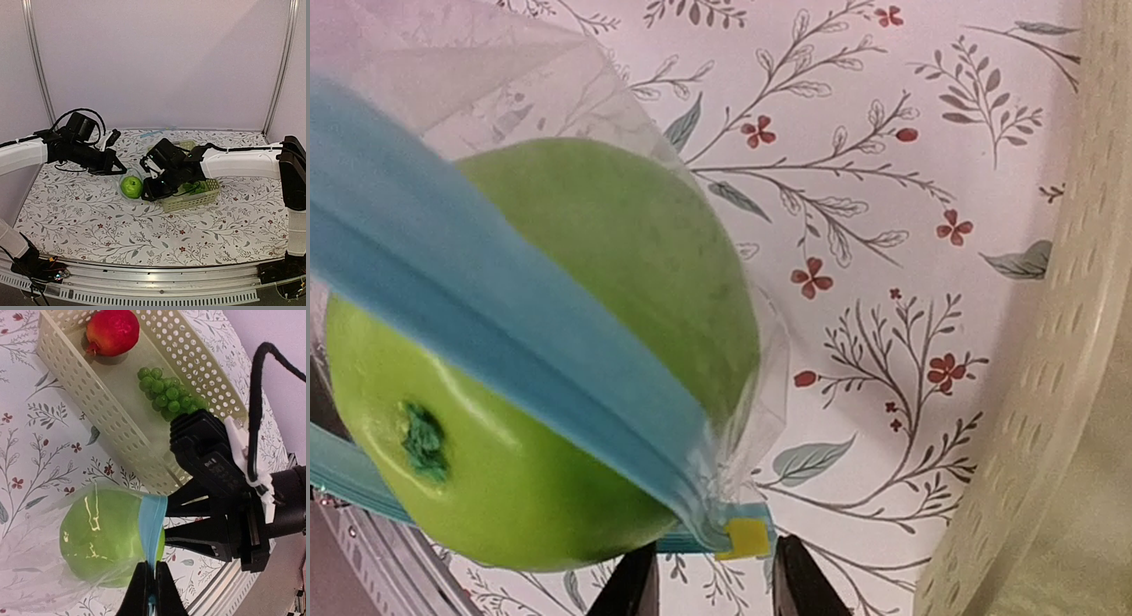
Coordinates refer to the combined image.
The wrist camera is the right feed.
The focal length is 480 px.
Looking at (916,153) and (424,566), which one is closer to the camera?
(916,153)

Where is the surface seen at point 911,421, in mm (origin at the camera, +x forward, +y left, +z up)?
(152, -66, -39)

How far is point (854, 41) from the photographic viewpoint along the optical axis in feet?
0.548

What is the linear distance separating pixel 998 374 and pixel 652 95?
0.181m

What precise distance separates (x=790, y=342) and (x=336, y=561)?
1.537 ft

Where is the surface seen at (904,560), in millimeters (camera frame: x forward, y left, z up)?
(148, -67, -92)

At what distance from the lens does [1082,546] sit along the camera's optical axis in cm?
12.3

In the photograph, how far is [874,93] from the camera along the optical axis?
163mm

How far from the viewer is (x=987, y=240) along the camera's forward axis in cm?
14.6

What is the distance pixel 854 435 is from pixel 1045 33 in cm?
17.6

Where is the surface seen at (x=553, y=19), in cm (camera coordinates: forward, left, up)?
(22.9, 9.6, 16.7)

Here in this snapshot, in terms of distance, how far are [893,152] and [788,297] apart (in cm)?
6.7

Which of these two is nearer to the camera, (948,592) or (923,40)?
(948,592)

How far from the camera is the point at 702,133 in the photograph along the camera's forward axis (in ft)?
0.618

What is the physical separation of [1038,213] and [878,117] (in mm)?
68

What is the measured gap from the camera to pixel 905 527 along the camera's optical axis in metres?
0.149

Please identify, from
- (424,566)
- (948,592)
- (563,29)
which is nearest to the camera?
(948,592)

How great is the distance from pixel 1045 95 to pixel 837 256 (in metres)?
0.106

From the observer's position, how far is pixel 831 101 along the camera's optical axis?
170 millimetres

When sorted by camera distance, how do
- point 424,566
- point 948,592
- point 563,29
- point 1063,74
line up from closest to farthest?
point 948,592 → point 1063,74 → point 563,29 → point 424,566

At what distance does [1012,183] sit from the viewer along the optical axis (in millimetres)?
144

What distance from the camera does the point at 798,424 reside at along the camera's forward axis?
16.7 centimetres

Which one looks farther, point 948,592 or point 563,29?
point 563,29
